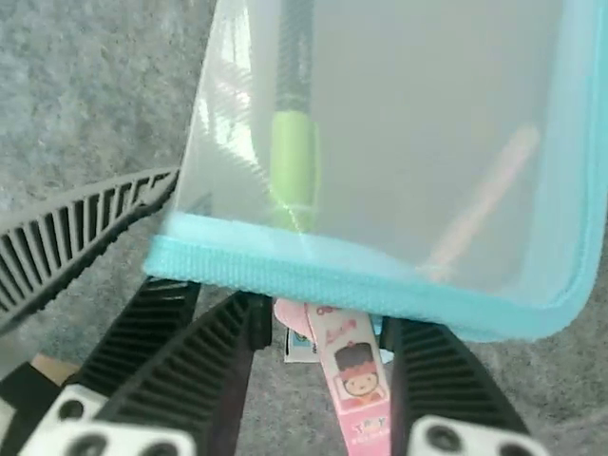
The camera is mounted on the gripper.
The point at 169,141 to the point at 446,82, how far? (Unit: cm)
12.9 centimetres
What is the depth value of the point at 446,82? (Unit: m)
0.163 metres
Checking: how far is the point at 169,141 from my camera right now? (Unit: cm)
20.8 centimetres
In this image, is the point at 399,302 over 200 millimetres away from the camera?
no
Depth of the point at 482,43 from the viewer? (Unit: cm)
16.5 centimetres
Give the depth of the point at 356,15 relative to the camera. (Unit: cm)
16.5 centimetres
